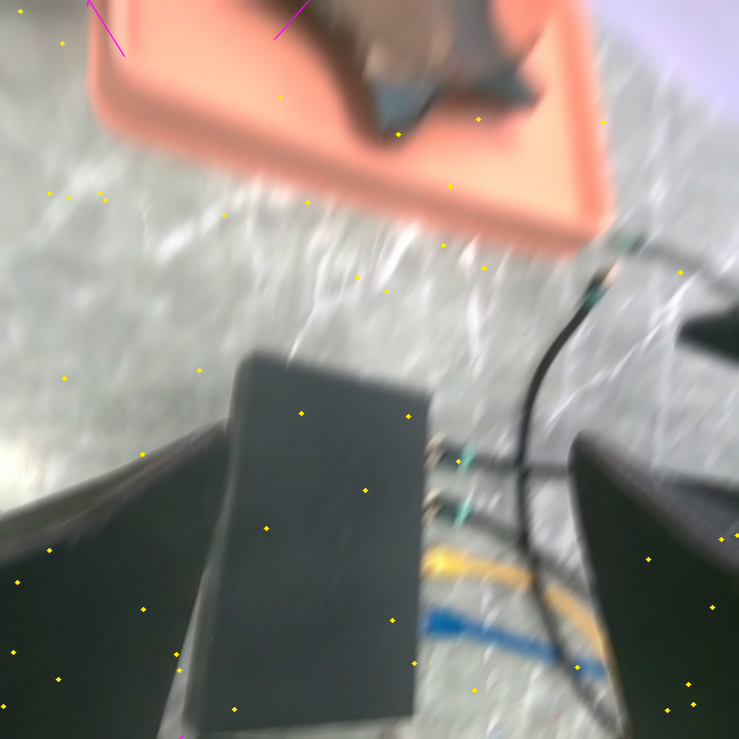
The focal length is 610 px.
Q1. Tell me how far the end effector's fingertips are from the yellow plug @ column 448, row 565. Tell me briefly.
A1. 18.9 cm away.

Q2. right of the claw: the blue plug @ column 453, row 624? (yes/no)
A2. Yes

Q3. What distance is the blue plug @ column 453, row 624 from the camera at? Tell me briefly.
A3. Somewhere near 31.1 cm.

